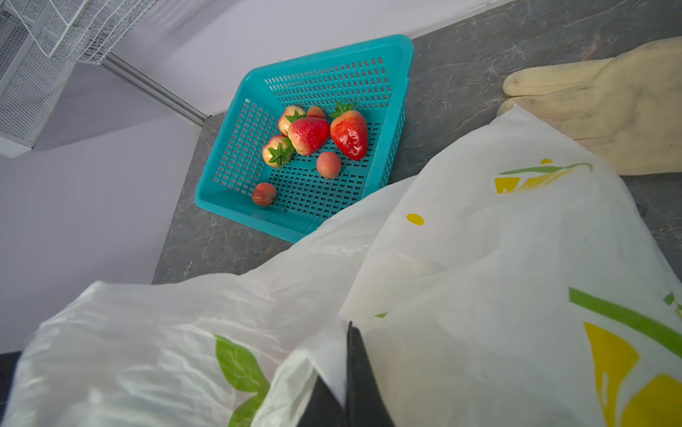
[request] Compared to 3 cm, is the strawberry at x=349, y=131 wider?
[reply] Yep.
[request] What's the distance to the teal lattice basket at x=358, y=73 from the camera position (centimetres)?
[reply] 35.4 cm, roughly.
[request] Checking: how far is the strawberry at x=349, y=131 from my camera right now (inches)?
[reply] Estimated at 14.6 in.
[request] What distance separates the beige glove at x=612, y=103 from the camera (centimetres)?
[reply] That's 24.8 cm.
